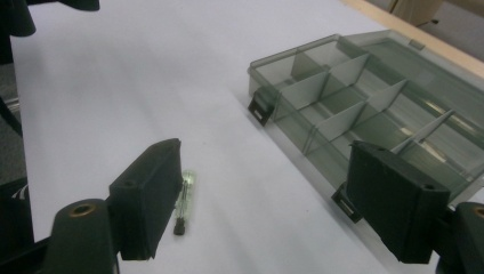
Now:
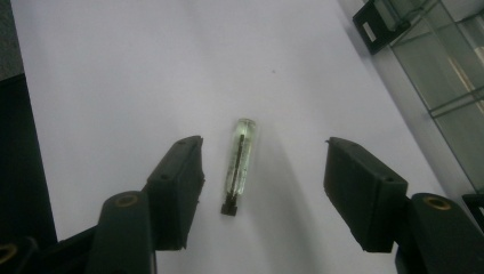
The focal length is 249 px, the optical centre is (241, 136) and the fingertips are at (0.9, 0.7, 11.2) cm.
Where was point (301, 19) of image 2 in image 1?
[218, 112]
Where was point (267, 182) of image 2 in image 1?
[208, 214]
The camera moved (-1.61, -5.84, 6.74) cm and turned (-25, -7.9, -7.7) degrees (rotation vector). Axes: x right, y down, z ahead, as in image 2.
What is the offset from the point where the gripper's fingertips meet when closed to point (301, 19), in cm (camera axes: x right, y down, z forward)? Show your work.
In image 1: (218, 112)
Lens distortion: small
Corrected for the turn = (218, 112) rotated by (25, 7.9, 7.7) degrees = (264, -11)
Disparity in x = 264 - 301 = -37 px
Pixels from centre = 264 - 241 = 23 px
Depth = (focal length × move right - pixels from centre × move ahead) / disparity = (249 × (-1.61) - 23 × 6.74) / (-37) = (-400.89 - 155.02) / (-37) = -555.91 / (-37) = 15.0 cm
Right of the camera = (x - centre x) × depth / focal length = (301 - 241) × 15.0 / 249 = 3.6 cm
Down from the camera = (y - centre y) × depth / focal length = (19 - 136) × 15.0 / 249 = -7.0 cm
Offset = (right, down, depth) - fingertips = (3.6, -7.0, 15.0) - (0.9, 0.7, 11.2) = (2.7, -7.7, 3.8) cm
Between the fingers? no
